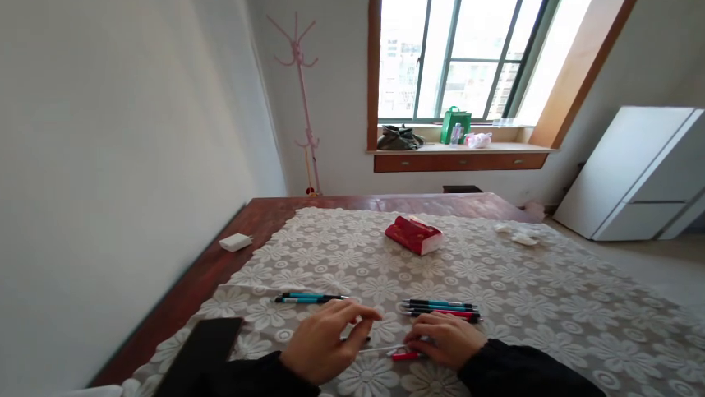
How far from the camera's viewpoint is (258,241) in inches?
27.15

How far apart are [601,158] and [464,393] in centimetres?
216.5

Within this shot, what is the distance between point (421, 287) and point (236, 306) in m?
0.364

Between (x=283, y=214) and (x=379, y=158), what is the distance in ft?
4.238

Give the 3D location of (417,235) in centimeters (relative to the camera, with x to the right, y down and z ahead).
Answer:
(15.8, 11.9, 59.8)

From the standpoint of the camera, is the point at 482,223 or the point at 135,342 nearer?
the point at 135,342

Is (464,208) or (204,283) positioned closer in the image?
(204,283)

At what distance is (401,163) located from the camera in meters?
1.988

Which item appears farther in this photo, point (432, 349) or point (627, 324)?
point (627, 324)

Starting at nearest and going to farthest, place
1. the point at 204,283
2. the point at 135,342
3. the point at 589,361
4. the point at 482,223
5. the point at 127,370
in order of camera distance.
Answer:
the point at 589,361 → the point at 127,370 → the point at 135,342 → the point at 204,283 → the point at 482,223

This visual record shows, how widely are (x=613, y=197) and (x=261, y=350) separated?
2.296m

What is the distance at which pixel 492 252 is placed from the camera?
0.596m

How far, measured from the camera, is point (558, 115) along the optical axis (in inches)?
74.86

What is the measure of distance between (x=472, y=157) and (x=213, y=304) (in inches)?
78.19

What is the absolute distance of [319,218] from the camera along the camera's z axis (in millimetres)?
829

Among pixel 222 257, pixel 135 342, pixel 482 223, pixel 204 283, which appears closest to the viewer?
pixel 135 342

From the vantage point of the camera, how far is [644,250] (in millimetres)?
1545

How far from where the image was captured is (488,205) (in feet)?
2.990

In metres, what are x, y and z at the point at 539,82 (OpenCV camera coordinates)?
(1.521, -1.220, 2.186)

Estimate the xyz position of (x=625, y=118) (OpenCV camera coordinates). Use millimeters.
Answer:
(1649, -628, 1541)

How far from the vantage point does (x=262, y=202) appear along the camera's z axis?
1017 mm

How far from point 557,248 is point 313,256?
636mm

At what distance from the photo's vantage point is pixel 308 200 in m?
1.025
